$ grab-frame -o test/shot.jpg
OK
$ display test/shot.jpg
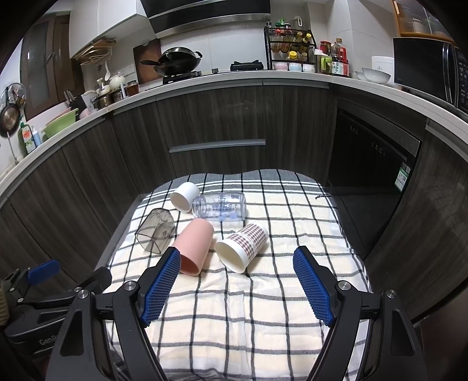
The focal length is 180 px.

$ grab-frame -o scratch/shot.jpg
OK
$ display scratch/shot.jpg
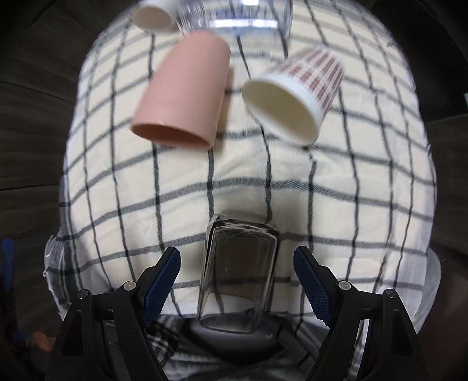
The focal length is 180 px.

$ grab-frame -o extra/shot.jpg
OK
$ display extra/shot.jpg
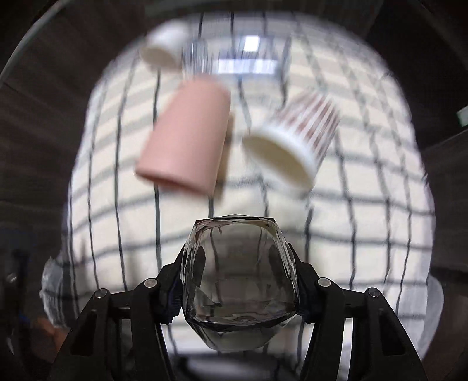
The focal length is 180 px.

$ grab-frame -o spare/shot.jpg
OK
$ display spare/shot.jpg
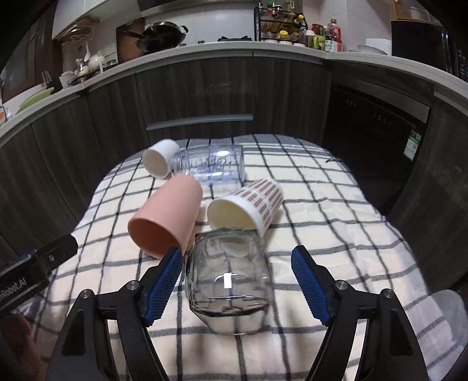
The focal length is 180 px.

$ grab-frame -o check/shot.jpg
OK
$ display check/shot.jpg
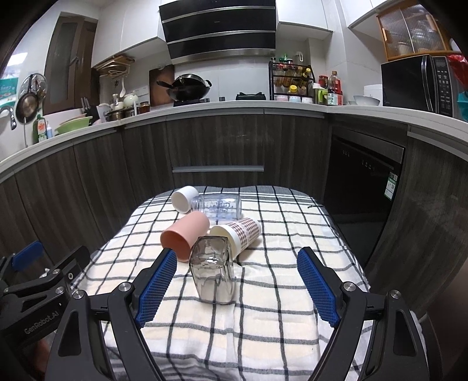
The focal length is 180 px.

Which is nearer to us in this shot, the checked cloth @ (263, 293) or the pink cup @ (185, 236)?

The checked cloth

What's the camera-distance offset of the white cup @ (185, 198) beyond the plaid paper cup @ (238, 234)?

6.3 inches

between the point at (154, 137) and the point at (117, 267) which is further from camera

The point at (154, 137)

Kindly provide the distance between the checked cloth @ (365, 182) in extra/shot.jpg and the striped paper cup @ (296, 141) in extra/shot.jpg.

5.0 inches

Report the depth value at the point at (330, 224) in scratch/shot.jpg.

6.8 inches

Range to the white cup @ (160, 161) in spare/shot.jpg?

12.7 inches

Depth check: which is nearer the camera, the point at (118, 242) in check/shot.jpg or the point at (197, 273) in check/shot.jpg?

The point at (197, 273) in check/shot.jpg

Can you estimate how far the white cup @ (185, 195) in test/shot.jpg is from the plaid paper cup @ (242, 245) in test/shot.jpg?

8.7 inches

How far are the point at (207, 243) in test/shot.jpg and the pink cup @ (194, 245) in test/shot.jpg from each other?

1.5 inches

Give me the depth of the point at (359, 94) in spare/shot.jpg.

19.7 inches

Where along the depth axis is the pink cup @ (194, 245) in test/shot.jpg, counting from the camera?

12.7 inches

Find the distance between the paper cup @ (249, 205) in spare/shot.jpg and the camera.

7.4 inches

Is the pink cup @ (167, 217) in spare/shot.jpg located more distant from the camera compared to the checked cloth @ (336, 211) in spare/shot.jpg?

No

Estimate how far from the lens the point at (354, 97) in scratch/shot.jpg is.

6.0 inches

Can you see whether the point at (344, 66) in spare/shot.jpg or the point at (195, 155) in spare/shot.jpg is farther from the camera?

The point at (344, 66) in spare/shot.jpg

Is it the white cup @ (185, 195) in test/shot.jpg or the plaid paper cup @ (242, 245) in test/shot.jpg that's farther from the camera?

The white cup

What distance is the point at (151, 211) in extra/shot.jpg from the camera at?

7.5 inches

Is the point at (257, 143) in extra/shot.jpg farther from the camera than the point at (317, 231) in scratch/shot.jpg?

No

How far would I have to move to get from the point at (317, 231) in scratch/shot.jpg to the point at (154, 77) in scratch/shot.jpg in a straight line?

8.3 inches

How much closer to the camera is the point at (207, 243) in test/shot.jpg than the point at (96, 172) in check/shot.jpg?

19.1 inches

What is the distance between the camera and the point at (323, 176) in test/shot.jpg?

42.6 inches

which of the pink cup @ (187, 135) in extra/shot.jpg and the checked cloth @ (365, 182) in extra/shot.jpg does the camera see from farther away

The checked cloth

